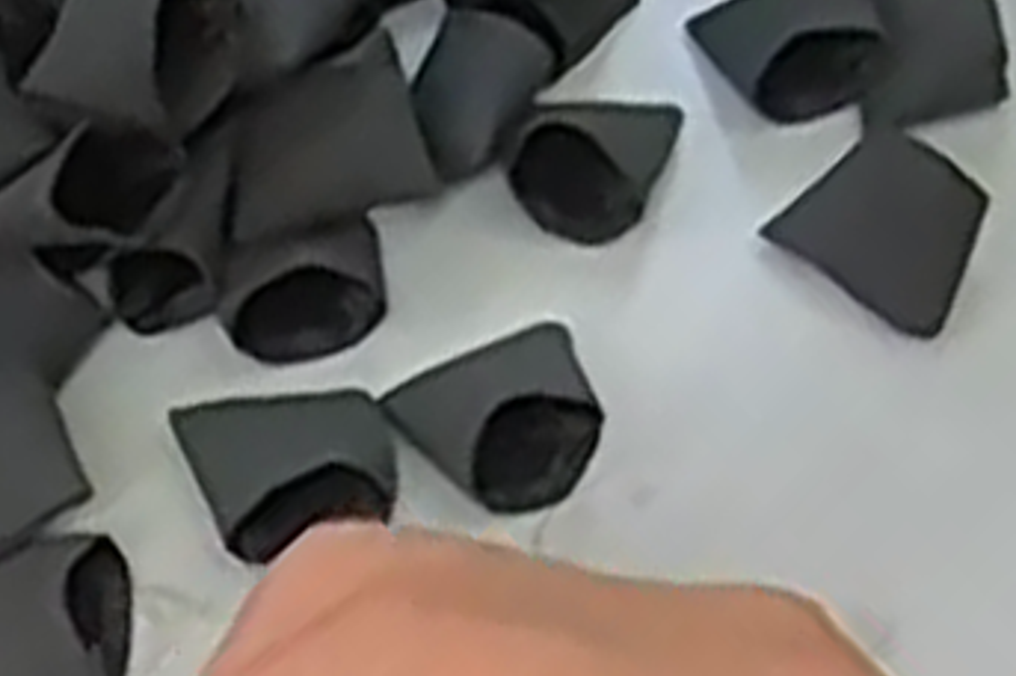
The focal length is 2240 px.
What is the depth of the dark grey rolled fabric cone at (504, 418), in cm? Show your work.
Edge pixels: (390, 422), (573, 343)
True size: about 4.1 cm
Size in the image = sqrt((573 - 390)^2 + (422 - 343)^2) = 199 px
Depth = focal length * true size / size in the image = 2240 * 4.1 / 199 = 46.2 cm
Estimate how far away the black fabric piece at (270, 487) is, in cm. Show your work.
Edge pixels: (172, 430), (393, 430)
True size: about 4.5 cm
Size in the image = 393 - 172 = 221 px
Depth = focal length * true size / size in the image = 2240 * 4.5 / 221 = 45.6 cm
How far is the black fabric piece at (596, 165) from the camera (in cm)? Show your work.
Edge pixels: (509, 158), (670, 157)
True size: about 3.6 cm
Size in the image = sqrt((670 - 509)^2 + (158 - 157)^2) = 161 px
Depth = focal length * true size / size in the image = 2240 * 3.6 / 161 = 50.1 cm
